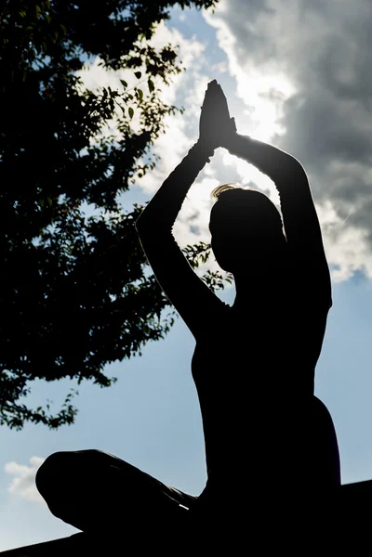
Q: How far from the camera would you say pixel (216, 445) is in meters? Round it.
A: 1.4 m
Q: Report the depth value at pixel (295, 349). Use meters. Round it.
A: 1.4 m
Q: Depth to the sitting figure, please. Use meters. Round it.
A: 1.5 m
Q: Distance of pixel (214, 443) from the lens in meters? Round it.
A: 1.4 m
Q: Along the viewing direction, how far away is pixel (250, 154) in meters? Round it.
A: 1.6 m
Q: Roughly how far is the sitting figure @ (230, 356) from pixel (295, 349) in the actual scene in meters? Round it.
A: 0.2 m
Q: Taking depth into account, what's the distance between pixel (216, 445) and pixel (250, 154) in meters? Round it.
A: 0.8 m
